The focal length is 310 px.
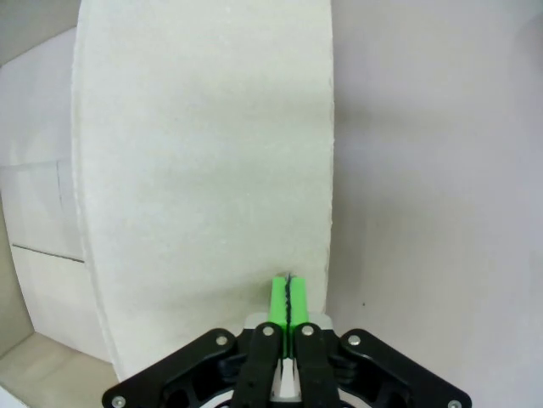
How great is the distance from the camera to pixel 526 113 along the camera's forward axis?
0.527ft

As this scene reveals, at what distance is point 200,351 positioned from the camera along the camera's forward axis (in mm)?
92

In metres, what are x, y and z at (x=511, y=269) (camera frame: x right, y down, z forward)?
(0.193, 0.046, 0.187)

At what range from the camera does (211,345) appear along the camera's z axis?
0.311 feet

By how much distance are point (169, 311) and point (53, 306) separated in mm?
246

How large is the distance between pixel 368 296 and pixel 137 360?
0.162m

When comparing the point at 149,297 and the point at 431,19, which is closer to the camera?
the point at 149,297

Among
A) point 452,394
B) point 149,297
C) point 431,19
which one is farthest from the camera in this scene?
point 431,19

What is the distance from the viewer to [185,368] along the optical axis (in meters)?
0.084

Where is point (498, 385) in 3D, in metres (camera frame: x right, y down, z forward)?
(0.232, 0.177, 0.210)

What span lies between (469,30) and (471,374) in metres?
0.291

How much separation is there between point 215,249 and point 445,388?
11.1 cm

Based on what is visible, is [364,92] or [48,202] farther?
[48,202]

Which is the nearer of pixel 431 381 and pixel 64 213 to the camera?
pixel 431 381

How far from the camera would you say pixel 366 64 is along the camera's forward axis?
0.579ft

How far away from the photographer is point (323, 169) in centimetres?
14.1

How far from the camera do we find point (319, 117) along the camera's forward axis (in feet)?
0.444

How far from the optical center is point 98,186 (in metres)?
0.123

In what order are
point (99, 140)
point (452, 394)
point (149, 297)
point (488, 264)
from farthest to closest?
1. point (488, 264)
2. point (149, 297)
3. point (99, 140)
4. point (452, 394)

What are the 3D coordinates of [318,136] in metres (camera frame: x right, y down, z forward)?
(0.022, -0.035, 0.137)

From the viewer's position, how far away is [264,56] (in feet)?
0.410

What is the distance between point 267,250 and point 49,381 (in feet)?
0.980

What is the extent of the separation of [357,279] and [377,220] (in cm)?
4.5
